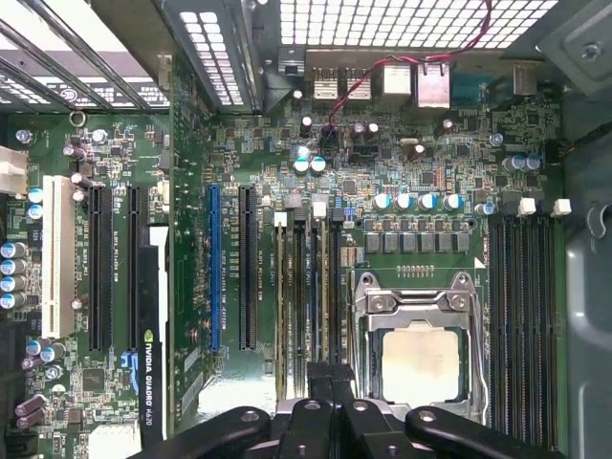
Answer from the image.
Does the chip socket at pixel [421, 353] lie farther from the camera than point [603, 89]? yep
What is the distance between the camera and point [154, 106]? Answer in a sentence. It's roughly 8.2 inches from the lens.
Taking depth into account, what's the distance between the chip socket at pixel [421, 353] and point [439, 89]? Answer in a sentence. The distance is about 5.6 inches.
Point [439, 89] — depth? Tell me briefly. Approximately 7.6 inches.
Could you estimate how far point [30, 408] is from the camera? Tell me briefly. About 7.9 inches from the camera.
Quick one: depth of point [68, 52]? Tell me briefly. 5.9 inches or so.
